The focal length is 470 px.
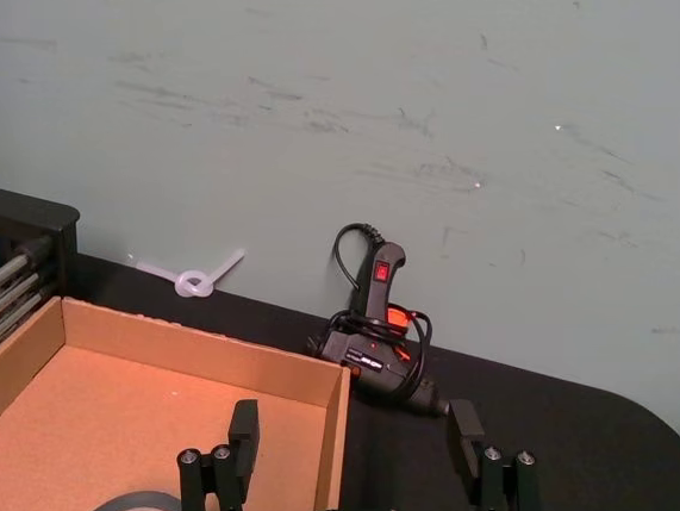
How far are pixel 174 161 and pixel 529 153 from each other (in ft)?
0.857

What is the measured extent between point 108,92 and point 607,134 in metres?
0.352

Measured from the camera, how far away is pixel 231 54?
321 mm

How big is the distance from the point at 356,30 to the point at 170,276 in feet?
0.823

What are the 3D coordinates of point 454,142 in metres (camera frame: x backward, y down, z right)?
(-0.327, -0.078, 0.079)

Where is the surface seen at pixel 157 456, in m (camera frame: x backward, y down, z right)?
(-0.265, 0.117, -0.106)

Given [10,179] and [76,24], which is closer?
[76,24]

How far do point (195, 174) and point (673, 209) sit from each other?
13.81 inches

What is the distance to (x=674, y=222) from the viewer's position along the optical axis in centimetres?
33.5

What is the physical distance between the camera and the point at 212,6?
31.0 centimetres

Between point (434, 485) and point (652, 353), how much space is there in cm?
23.6

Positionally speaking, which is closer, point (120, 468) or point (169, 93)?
point (120, 468)

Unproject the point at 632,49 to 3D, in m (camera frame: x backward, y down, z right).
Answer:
(-0.289, -0.125, 0.178)

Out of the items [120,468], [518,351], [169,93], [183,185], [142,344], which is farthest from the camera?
[518,351]

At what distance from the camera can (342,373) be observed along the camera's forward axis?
304mm

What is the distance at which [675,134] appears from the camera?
308mm

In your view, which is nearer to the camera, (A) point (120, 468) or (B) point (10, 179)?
(A) point (120, 468)

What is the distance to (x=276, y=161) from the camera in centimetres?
35.1

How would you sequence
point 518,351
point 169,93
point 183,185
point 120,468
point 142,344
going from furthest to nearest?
point 518,351
point 183,185
point 169,93
point 142,344
point 120,468

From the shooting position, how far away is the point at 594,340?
15.38 inches

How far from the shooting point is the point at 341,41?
1.009ft

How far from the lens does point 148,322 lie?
1.003ft
